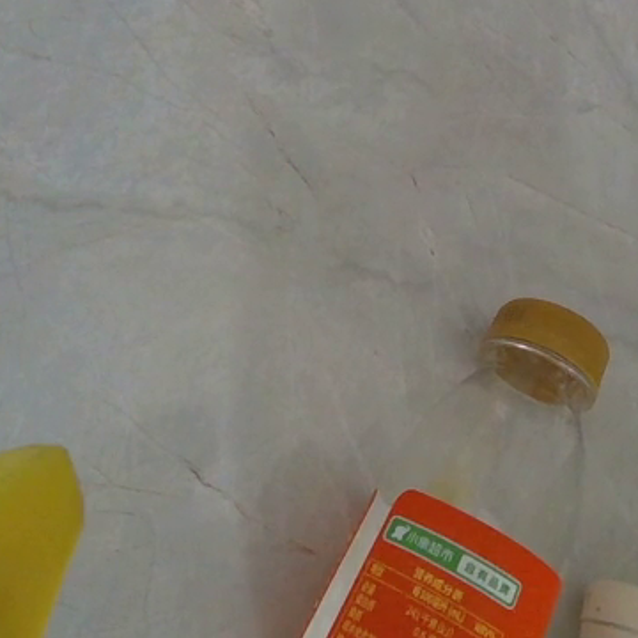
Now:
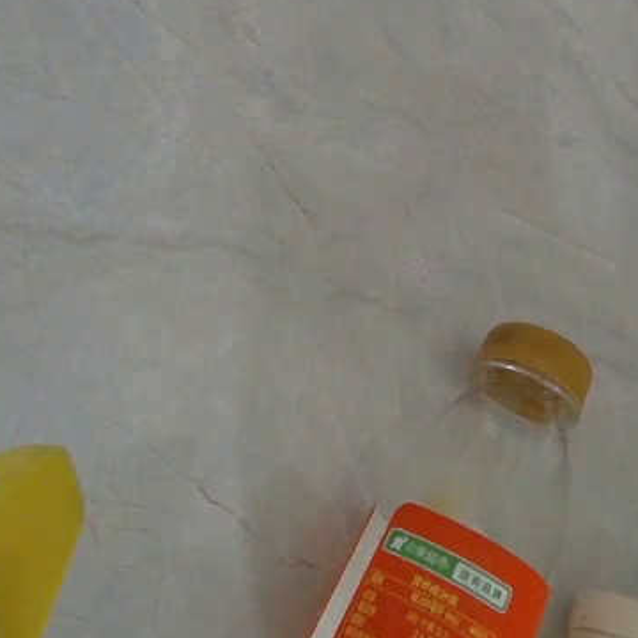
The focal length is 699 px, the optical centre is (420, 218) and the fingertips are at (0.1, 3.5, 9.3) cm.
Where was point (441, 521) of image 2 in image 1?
[446, 510]
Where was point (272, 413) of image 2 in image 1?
[269, 392]
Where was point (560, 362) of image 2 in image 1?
[575, 341]
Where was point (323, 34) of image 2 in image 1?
out of view
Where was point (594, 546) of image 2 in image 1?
[609, 533]
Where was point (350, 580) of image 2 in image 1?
[348, 570]
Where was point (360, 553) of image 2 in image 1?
[360, 542]
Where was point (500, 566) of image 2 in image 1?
[509, 559]
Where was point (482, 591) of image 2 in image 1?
[489, 585]
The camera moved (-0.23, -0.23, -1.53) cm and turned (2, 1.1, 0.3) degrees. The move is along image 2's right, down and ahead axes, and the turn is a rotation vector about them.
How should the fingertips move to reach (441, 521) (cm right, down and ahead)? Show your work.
Same point in image 1: (446, 510)
Lens distortion: small
Corrected for the turn = (446, 510) rotated by (-2, -1.1, -0.3) degrees = (434, 539)
Disparity in y = 539 - 521 = 18 px
Pixels from centre = 539 - 218 = 321 px
Depth = (focal length * move down - pixels from centre * move ahead) / disparity = (699 * (-0.23) - 321 * (-1.53)) / 18 = (-160.77 - (-491.13)) / 18 = 330.36 / 18 = 18.4 cm
Right of the camera = (x - centre x) * depth / focal length = (441 - 420) * 18.4 / 699 = 0.6 cm
Down from the camera = (y - centre y) * depth / focal length = (521 - 218) * 18.4 / 699 = 8.0 cm
Offset = (right, down, depth) - fingertips = (0.6, 8.0, 18.4) - (0.1, 3.5, 9.3) = (0.5, 4.5, 9.1) cm
If I closed now, would that point be between the fingertips? no
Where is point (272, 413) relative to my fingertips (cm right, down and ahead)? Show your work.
Same point in image 1: (269, 392)
Lens distortion: small
Corrected for the turn = (269, 392) rotated by (-2, -1.1, -0.3) degrees = (254, 420)
Disparity in x = 254 - 272 = -18 px
Pixels from centre = 254 - 420 = -166 px
Depth = (focal length * move right - pixels from centre * move ahead) / disparity = (699 * (-0.23) - (-166) * (-1.53)) / (-18) = (-160.77 - 253.98) / (-18) = -414.75 / (-18) = 23.0 cm
Right of the camera = (x - centre x) * depth / focal length = (272 - 420) * 23.0 / 699 = -4.9 cm
Down from the camera = (y - centre y) * depth / focal length = (413 - 218) * 23.0 / 699 = 6.4 cm
Offset = (right, down, depth) - fingertips = (-4.9, 6.4, 23.0) - (0.1, 3.5, 9.3) = (-5.0, 2.9, 13.7) cm
If I closed now, would that point be between the fingertips? no
